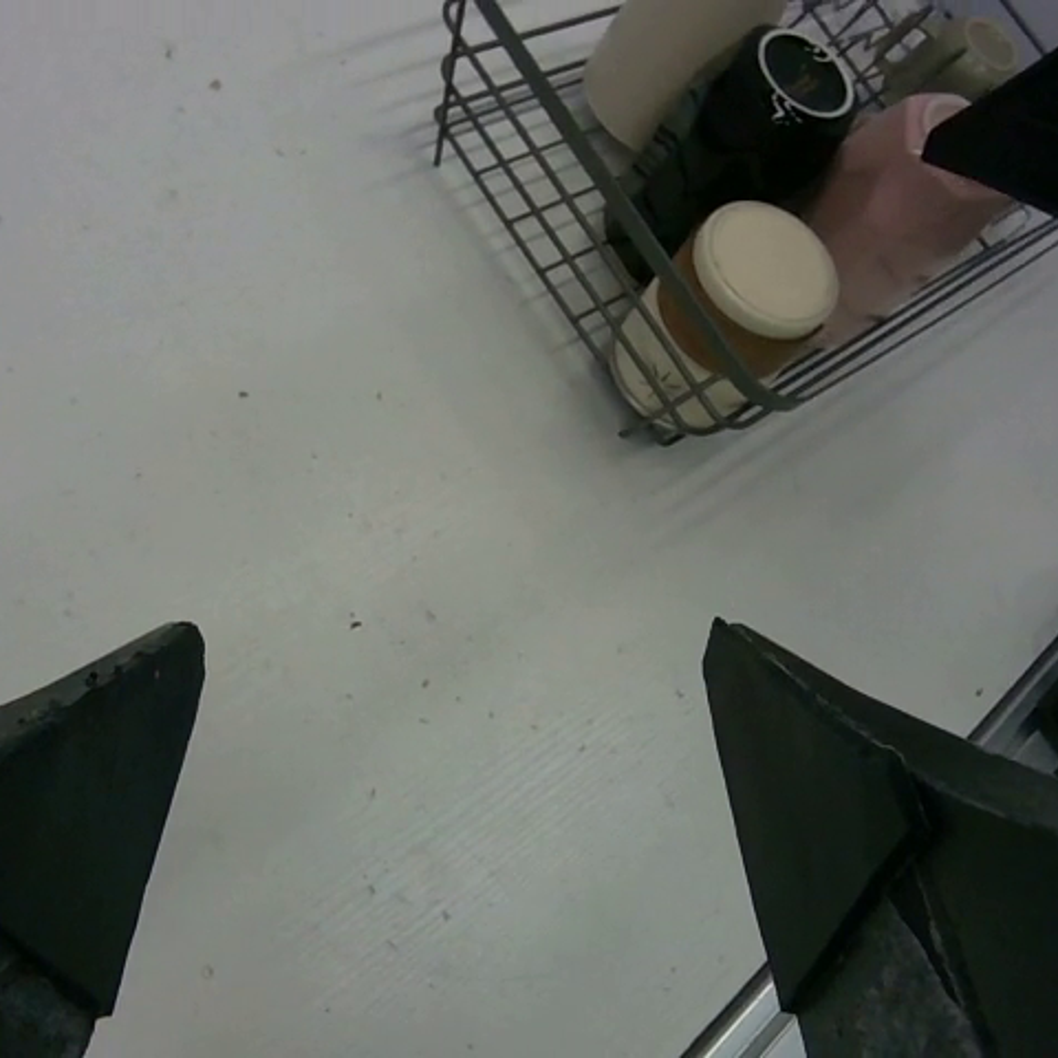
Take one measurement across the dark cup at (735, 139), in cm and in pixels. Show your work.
Real size ~ 7.1 cm
Opposite edges: (688, 92), (800, 204)
Size in the image = sqrt((800 - 688)**2 + (204 - 92)**2) = 158 px
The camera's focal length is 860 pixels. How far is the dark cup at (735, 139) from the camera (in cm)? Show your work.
Depth = focal length * real size / size in the image = 860 * 7.1 / 158 = 38.6 cm
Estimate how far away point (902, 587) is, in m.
0.468
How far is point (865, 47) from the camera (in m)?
0.575
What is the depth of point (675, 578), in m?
0.422
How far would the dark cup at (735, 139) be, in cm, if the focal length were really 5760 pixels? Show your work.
Depth = focal length * real size / size in the image = 5760 * 7.1 / 158 = 258.8 cm
